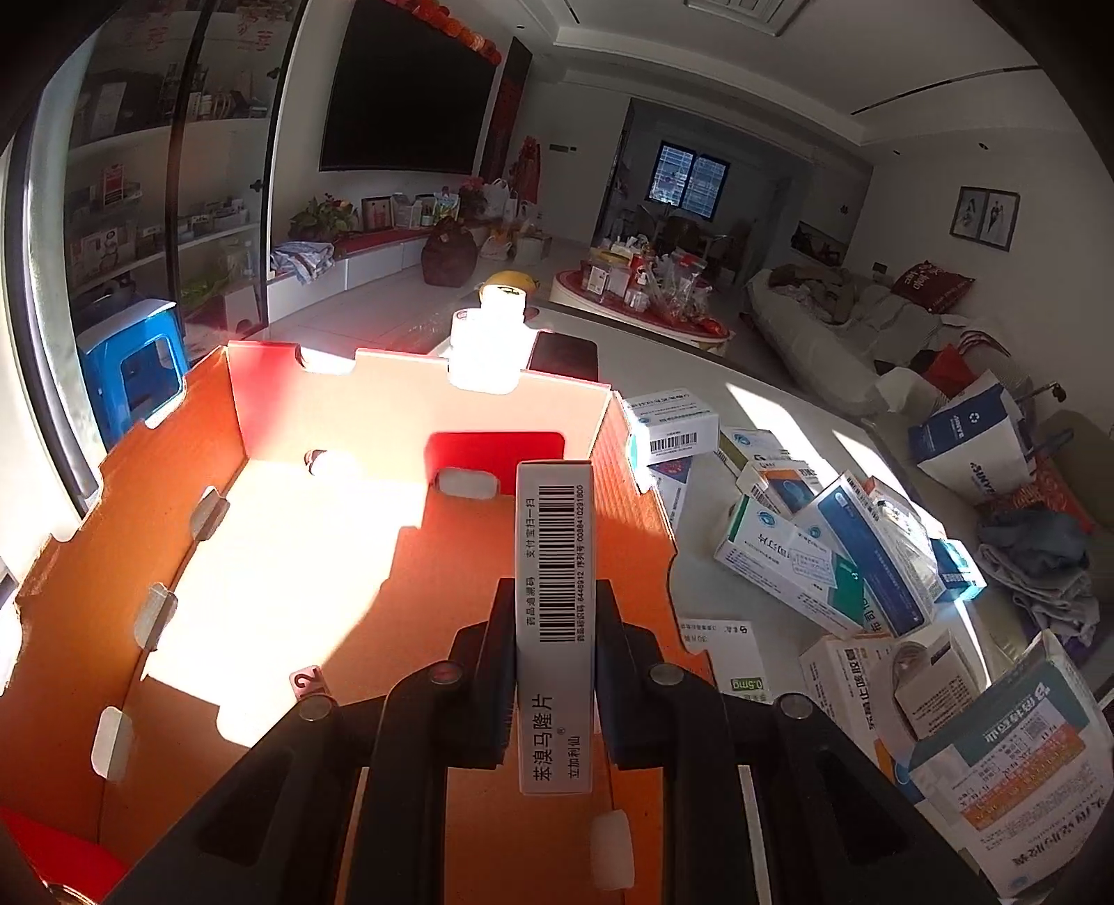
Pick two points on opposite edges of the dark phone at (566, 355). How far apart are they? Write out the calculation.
True span: about 7.6 cm
Edges: (533, 349), (598, 362)
Apparent span = sqrt((598 - 533)^2 + (362 - 349)^2) = 66 px
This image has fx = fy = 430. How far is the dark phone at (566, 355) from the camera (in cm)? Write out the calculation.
Depth = focal length * true span / apparent span = 430 * 7.6 / 66 = 49.5 cm
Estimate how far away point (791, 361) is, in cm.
214.3
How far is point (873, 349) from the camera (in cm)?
202.3
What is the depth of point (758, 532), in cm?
24.2
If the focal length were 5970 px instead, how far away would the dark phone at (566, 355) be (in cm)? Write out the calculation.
Depth = focal length * true span / apparent span = 5970 * 7.6 / 66 = 687.5 cm
